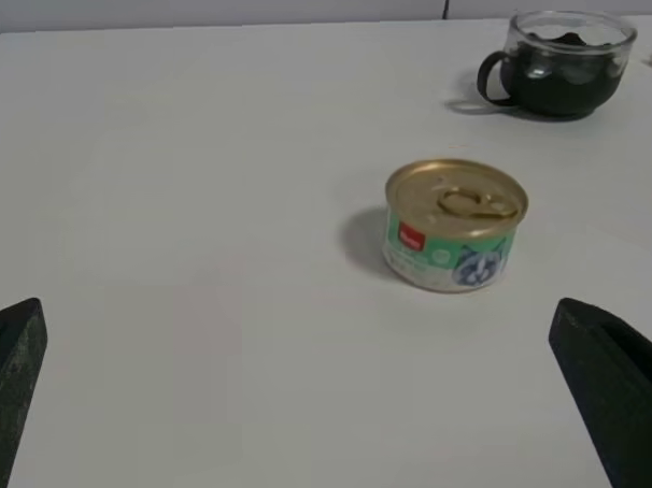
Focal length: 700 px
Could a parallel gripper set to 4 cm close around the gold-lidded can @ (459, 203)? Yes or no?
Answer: no
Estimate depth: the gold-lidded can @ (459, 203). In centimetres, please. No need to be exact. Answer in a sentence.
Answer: The estimated depth of the gold-lidded can @ (459, 203) from the camera is 33 cm.
